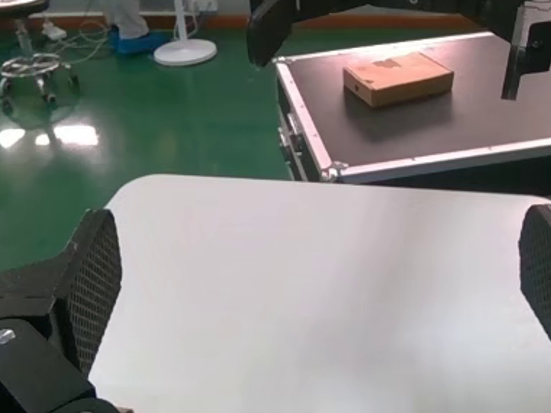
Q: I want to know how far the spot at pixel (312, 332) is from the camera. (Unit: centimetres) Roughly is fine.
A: about 64 cm
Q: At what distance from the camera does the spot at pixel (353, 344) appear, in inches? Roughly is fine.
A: about 25 in
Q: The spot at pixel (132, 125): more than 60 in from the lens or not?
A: yes
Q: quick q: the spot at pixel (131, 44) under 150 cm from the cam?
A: no
